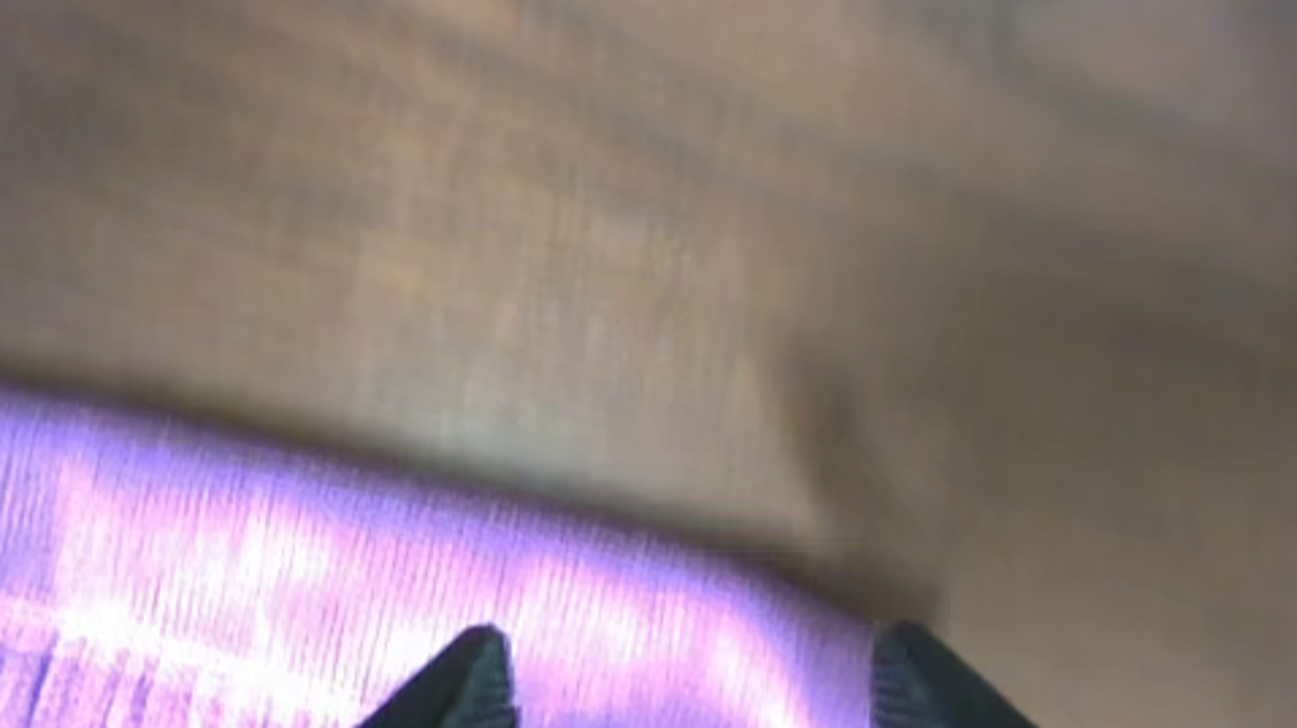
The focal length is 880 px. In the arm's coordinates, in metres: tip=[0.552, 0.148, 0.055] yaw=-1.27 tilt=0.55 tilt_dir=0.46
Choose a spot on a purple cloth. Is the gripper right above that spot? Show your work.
Purple cloth: at (139, 596)
Spot straight below the gripper: (716, 605)
Offset right in the image: about -0.110 m
Offset up in the image: about -0.001 m
Image right, in the arm's axes = (cos(yaw), sin(yaw)) = (cos(-1.27), sin(-1.27)) = (0.296, -0.955)
Image up, in the arm's axes = (-sin(yaw), cos(yaw)) = (0.955, 0.296)
Move = offset right * image right + offset up * image up = -0.110 * (0.296, -0.955) + (-0.001) * (0.955, 0.296) = (-0.034, 0.105) m
New position = tip + move = (0.552, 0.148) + (-0.034, 0.105) = (0.518, 0.253) m
Distance to move = sqrt((-0.034)^2 + 0.105^2) = 0.110 m
Lined up (within 0.02 m)? 0.110 >= 0.02, so no
